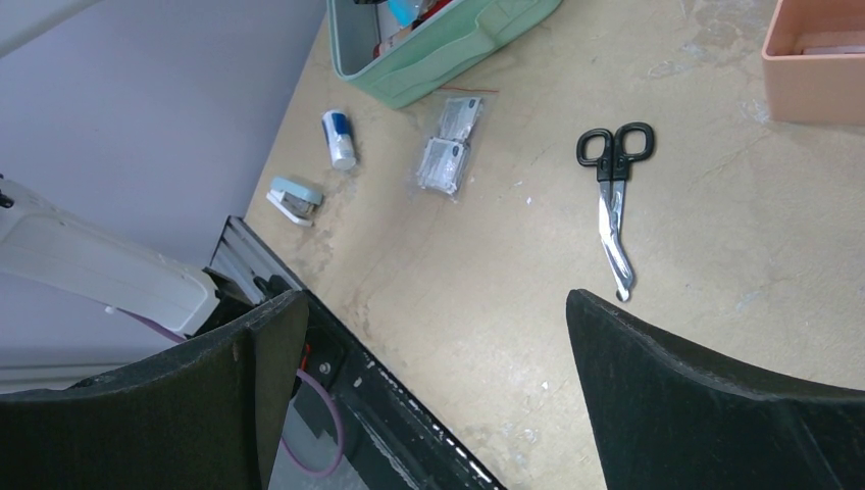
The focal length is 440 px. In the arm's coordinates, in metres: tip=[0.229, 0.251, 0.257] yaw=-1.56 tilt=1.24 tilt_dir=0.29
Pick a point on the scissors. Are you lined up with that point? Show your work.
Scissors: pixel (614, 160)
Spot straight below the gripper: (642, 332)
Gap right in the picture ≈ -0.004 m
Gap up in the picture ≈ 0.139 m
Picture right, in the arm's axes = (cos(yaw), sin(yaw)) = (cos(-1.56), sin(-1.56)) = (0.011, -1.000)
Picture up, in the arm's axes = (-sin(yaw), cos(yaw)) = (1.000, 0.011)
Move = gap right × picture right + gap up × picture up = -0.004 × (0.011, -1.000) + 0.139 × (1.000, 0.011) = (0.139, 0.006) m
Goal = tip + move = (0.229, 0.251) + (0.139, 0.006) = (0.368, 0.257) m
Length of the move = √(0.139² + 0.006²) = 0.139 m
Lined up (within 0.02 m)? 0.139 ≥ 0.02, so no
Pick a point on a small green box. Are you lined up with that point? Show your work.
Small green box: pixel (472, 26)
Spot straight below the gripper: (642, 332)
Gap right in the picture ≈ -0.105 m
Gap up in the picture ≈ 0.290 m
Picture right, in the arm's axes = (cos(yaw), sin(yaw)) = (cos(-1.56), sin(-1.56)) = (0.011, -1.000)
Picture up, in the arm's axes = (-sin(yaw), cos(yaw)) = (1.000, 0.011)
Move = gap right × picture right + gap up × picture up = -0.105 × (0.011, -1.000) + 0.290 × (1.000, 0.011) = (0.289, 0.108) m
Goal = tip + move = (0.229, 0.251) + (0.289, 0.108) = (0.518, 0.359) m
Length of the move = √(0.289² + 0.108²) = 0.309 m
Lined up (within 0.02 m)? 0.309 ≥ 0.02, so no
